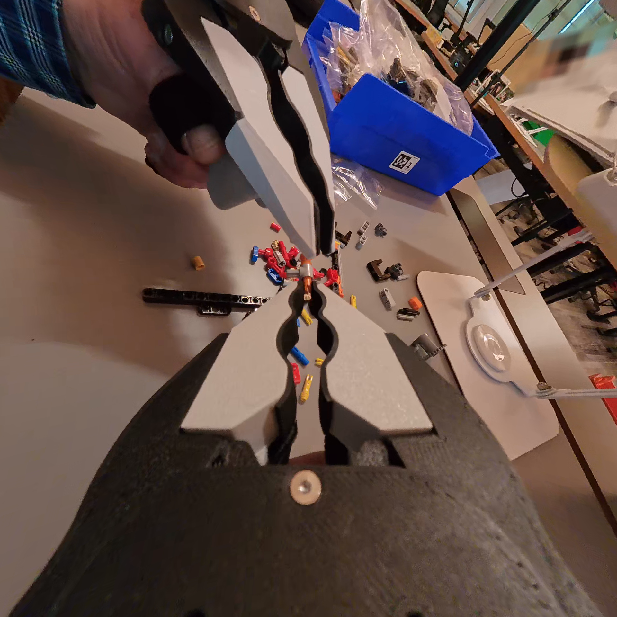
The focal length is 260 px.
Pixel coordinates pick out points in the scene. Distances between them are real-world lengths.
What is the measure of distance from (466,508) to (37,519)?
6.79 inches

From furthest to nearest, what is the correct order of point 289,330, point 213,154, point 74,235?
point 74,235 → point 213,154 → point 289,330

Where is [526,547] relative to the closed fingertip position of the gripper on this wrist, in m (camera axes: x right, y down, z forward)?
(0.038, 0.057, -0.107)

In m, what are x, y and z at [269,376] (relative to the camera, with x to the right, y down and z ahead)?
(-0.012, 0.020, 0.078)

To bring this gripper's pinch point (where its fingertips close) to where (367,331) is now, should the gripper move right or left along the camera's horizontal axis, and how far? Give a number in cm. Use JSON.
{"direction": "right", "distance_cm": 2.1}

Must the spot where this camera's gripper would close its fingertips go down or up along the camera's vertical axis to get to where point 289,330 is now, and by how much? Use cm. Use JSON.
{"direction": "down", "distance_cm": 2.4}

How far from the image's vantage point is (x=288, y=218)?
0.121 m

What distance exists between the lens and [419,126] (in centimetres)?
35.1

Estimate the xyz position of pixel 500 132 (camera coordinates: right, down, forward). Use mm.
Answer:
(1355, -1244, 1831)

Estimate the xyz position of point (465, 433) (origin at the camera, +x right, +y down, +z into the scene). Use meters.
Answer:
(0.038, 0.030, 0.063)

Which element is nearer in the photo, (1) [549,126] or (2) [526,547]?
(2) [526,547]

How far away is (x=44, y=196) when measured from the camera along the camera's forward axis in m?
0.175

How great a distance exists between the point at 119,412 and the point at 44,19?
7.99 inches

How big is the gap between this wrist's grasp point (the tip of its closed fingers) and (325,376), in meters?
0.083

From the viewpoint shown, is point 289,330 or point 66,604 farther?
point 289,330

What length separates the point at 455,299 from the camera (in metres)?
0.352

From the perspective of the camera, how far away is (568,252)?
155.7cm

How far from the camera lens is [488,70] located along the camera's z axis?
80.83 inches

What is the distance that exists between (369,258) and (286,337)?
0.775 feet

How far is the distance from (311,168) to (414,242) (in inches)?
11.11

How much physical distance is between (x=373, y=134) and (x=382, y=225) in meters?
0.126

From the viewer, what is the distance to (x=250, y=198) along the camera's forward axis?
133 mm

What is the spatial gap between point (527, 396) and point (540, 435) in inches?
1.69

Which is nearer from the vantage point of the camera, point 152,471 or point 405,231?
point 152,471

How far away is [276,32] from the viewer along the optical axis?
0.131 metres

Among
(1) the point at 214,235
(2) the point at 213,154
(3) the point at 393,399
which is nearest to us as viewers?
(3) the point at 393,399

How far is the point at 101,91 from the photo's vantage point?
0.153 m
